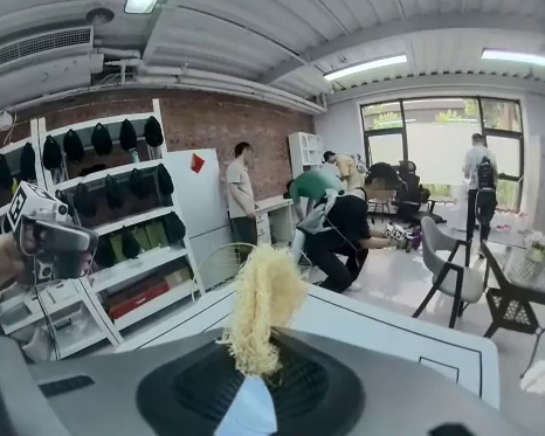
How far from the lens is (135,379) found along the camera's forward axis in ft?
0.12

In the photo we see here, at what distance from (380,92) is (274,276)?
467.3 cm

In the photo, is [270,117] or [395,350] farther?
[270,117]

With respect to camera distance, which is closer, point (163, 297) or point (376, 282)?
point (163, 297)

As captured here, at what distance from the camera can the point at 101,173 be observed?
38.49 inches

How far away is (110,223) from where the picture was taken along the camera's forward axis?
1.11 m

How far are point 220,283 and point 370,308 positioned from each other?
184.2 centimetres

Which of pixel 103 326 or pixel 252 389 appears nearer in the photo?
pixel 252 389

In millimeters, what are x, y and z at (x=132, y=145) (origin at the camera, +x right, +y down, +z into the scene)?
(-1079, -608, 1117)

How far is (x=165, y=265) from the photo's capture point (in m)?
1.83

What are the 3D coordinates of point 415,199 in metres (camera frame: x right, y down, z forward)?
(2.116, -0.320, 2.284)

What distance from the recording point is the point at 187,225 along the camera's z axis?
1614 mm

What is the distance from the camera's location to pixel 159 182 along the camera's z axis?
132.9 centimetres

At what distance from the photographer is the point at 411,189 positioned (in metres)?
2.32

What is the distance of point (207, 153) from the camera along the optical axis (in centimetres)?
168.7

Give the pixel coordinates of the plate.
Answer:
(246, 419)

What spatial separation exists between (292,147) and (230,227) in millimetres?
2279

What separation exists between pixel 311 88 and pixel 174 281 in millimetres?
4199
